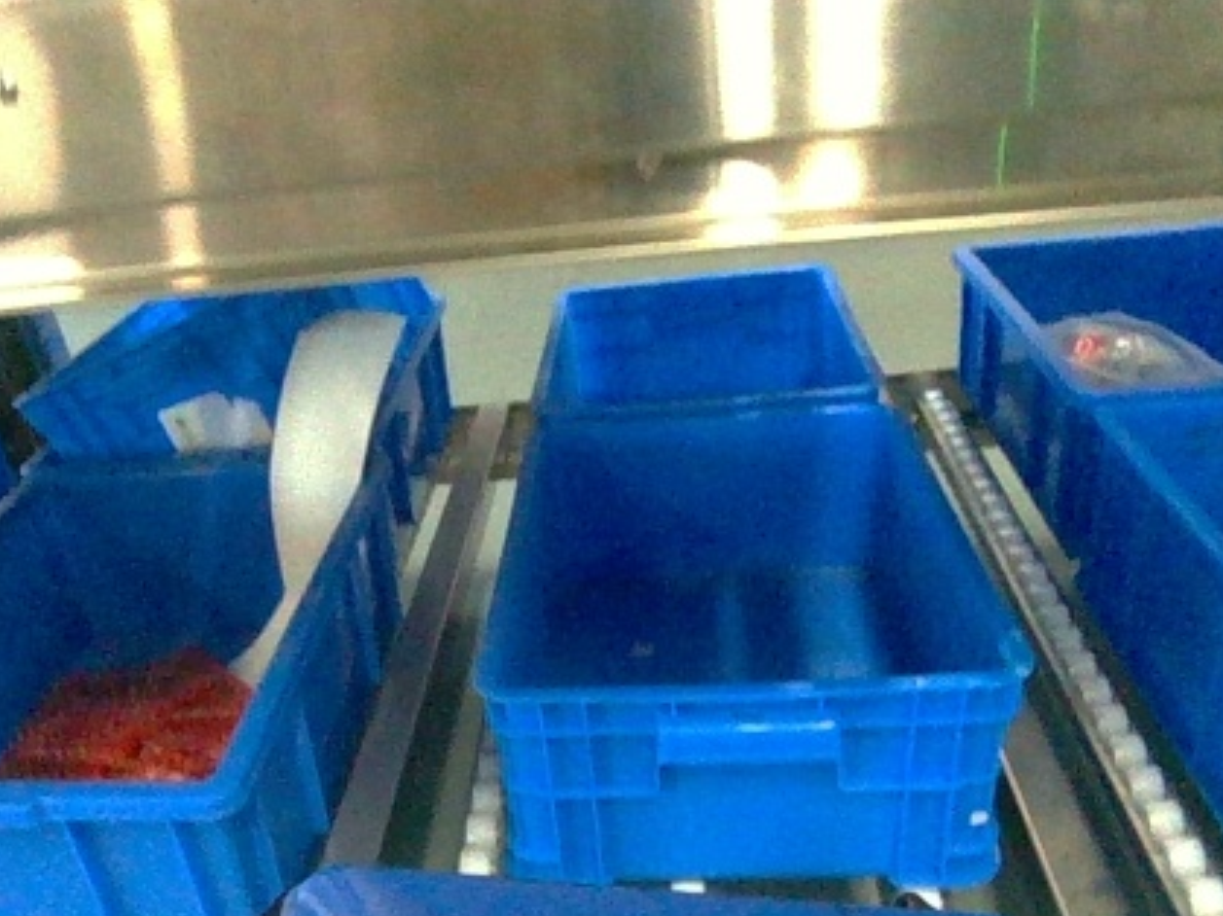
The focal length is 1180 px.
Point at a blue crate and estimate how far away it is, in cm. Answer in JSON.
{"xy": [766, 625], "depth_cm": 103.2}
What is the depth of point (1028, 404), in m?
1.148
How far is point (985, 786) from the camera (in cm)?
70.3
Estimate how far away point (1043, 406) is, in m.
1.092
